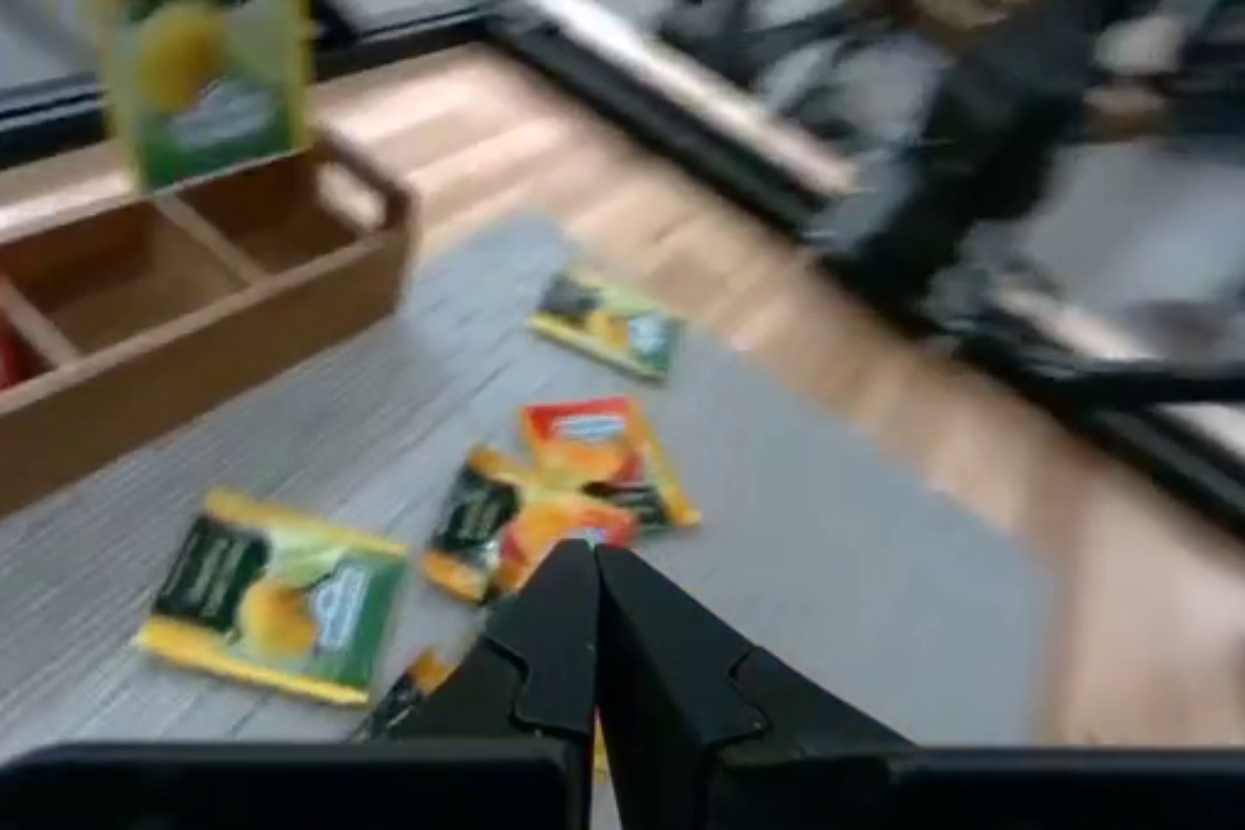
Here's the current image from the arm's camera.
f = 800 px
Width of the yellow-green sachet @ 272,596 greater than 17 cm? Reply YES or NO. NO
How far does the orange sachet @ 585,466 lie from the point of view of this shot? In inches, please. about 14.2 in
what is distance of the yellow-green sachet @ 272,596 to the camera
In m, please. about 0.278 m
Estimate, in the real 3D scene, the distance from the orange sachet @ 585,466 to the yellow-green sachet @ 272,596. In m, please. about 0.148 m
